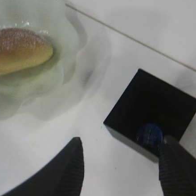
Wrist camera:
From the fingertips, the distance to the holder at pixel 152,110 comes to 10.3cm.
